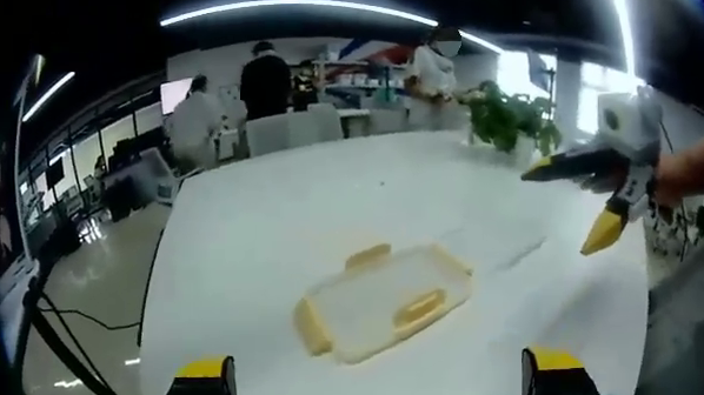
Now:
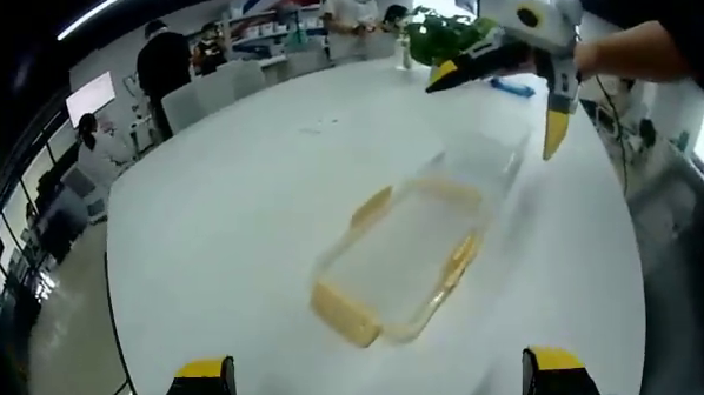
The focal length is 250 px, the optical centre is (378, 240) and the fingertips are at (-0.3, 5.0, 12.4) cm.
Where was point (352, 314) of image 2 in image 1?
[317, 331]
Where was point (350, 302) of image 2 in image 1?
[319, 323]
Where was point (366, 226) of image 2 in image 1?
[361, 271]
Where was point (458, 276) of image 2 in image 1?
[417, 328]
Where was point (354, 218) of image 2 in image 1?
[349, 261]
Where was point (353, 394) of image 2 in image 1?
[288, 387]
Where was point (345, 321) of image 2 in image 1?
[309, 335]
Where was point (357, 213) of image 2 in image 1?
[352, 256]
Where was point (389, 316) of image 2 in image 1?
[342, 341]
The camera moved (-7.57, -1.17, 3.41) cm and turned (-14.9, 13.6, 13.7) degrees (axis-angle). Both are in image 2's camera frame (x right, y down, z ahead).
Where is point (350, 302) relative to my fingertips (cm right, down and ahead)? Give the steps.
In image 1: (319, 323)
Lens distortion: small
With the camera's turn undone = (319, 323) rotated by (14.9, -13.6, -13.7) degrees = (272, 278)
Disparity in x = 272 - 350 = -78 px
Pixels from centre = 272 - 378 = -106 px
Depth = (focal length * move right - pixels from centre * move ahead) / disparity = (250 * (-7.57) - (-106) * 3.41) / (-78) = (-1892.5 - (-361.46)) / (-78) = -1531.04 / (-78) = 19.6 cm
Right of the camera ≈ -2.3 cm
Down from the camera ≈ 5.0 cm
Offset = (right, down, depth) - fingertips = (-2.3, 5.0, 19.6) - (-0.3, 5.0, 12.4) = (-2.0, 0.0, 7.2) cm
Between the fingers? no
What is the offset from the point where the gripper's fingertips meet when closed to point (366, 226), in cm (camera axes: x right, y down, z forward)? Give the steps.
In image 1: (361, 271)
Lens distortion: small
With the camera's turn undone = (361, 271) rotated by (14.9, -13.6, -13.7) degrees = (300, 217)
Disparity in x = 300 - 366 = -66 px
Pixels from centre = 300 - 378 = -78 px
Depth = (focal length * move right - pixels from centre * move ahead) / disparity = (250 * (-7.57) - (-78) * 3.41) / (-66) = (-1892.5 - (-265.98)) / (-66) = -1626.52 / (-66) = 24.6 cm
Right of the camera = (x - centre x) * depth / focal length = (366 - 378) * 24.6 / 250 = -1.2 cm
Down from the camera = (y - centre y) * depth / focal length = (226 - 240) * 24.6 / 250 = -1.4 cm
Offset = (right, down, depth) - fingertips = (-1.2, -1.4, 24.6) - (-0.3, 5.0, 12.4) = (-0.9, -6.4, 12.2) cm
Between the fingers? no
